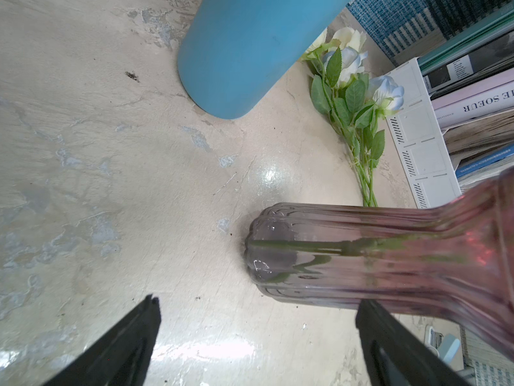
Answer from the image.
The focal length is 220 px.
Q: Is the blue vase located at x=246, y=39 offset to the right relative to the end effector? True or false?
A: false
Q: Pretend the robot grabs the purple vase located at x=368, y=245 and brings it to the blue vase located at x=246, y=39. Does the gripper carry it left or right in the frame?
A: left
Q: Is the gripper's fingertip position short of the blue vase located at x=246, y=39 after moving 230mm forward? True or false?
A: false
Q: With the purple vase located at x=368, y=245 as the reference, is the blue vase located at x=246, y=39 down or up on screen?
A: up
